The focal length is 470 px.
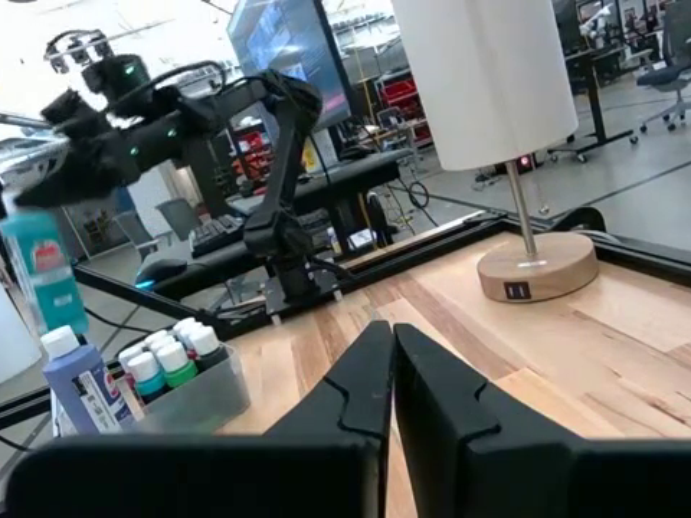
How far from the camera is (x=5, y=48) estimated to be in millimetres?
4019

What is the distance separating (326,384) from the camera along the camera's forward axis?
2.84 inches

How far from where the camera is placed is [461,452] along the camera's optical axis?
0.060 meters

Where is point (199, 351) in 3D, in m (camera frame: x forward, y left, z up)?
(0.507, 0.158, -0.100)

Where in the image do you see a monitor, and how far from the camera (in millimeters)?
(284,58), 1198 millimeters

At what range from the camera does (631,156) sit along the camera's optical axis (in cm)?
421.3

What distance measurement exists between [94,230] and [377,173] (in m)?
3.677

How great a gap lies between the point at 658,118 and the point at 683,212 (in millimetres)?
2562

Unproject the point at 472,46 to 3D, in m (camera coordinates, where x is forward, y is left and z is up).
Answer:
(0.450, -0.123, 0.205)

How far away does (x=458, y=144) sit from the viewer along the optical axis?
0.509 metres

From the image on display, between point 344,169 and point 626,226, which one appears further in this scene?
point 626,226

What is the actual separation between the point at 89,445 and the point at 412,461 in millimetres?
64

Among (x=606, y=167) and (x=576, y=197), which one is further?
(x=606, y=167)

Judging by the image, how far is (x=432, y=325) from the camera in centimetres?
57.0

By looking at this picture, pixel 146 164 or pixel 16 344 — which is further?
pixel 16 344

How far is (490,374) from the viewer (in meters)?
0.436

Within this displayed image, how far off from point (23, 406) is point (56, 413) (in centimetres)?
16.9

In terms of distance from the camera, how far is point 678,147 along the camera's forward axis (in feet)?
12.949
